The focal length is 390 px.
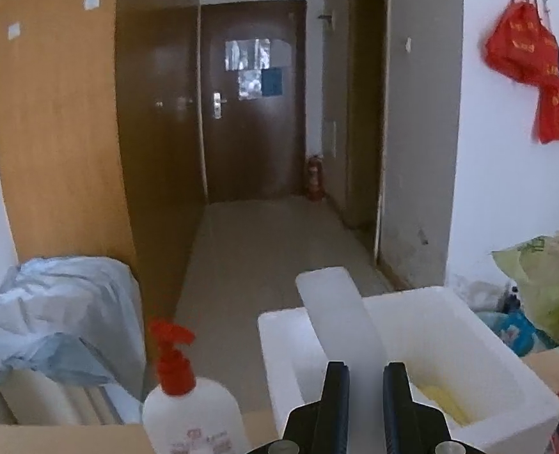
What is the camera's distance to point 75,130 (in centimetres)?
132.2

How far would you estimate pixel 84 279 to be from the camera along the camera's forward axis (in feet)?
4.297

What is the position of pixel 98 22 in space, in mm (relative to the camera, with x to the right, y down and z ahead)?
(-700, -750, 1200)

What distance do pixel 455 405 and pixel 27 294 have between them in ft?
4.840

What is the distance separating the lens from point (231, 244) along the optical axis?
2.944 metres

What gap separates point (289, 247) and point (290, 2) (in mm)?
2413

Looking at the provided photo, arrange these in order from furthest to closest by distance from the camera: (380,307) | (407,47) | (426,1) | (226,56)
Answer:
(226,56) → (407,47) → (426,1) → (380,307)

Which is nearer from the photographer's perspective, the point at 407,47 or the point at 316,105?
the point at 407,47

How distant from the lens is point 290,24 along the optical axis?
3.484m

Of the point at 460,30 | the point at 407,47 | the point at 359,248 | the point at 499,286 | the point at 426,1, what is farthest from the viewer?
the point at 359,248

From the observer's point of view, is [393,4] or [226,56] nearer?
[393,4]

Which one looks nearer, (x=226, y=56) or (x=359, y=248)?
(x=359, y=248)

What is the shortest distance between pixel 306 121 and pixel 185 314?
7.996ft

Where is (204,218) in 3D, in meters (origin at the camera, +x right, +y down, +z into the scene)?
(-0.694, -0.087, 3.584)

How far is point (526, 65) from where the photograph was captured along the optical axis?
1.160 m

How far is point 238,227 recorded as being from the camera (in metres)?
3.265

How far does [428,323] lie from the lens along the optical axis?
325 mm

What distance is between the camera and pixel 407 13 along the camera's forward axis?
1.661 metres

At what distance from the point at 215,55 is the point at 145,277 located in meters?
2.659

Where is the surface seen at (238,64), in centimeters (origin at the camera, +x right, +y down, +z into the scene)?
(-45.3, -156.6, 358.3)

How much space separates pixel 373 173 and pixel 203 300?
59.55 inches

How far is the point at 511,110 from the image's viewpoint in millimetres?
1318

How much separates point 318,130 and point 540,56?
9.172 ft
